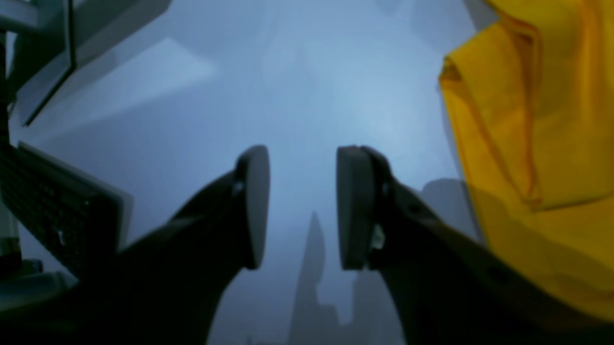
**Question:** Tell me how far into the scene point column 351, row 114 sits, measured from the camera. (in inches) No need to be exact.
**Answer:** 7 in

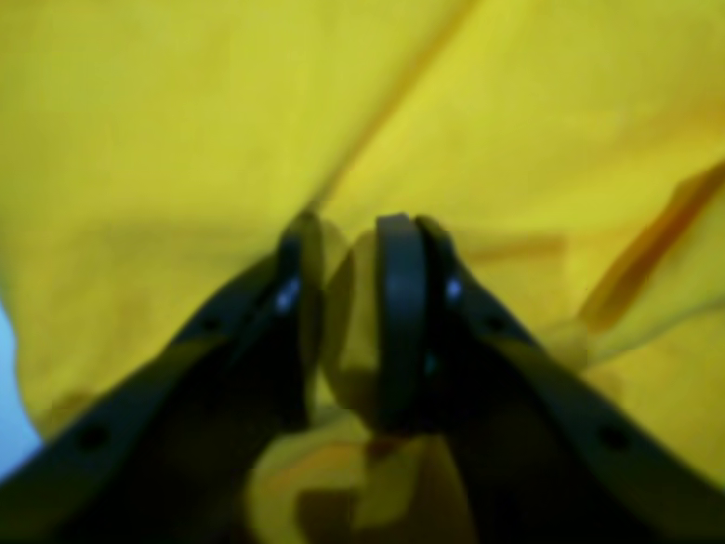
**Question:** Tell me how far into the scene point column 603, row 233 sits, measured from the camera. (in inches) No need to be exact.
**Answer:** 5 in

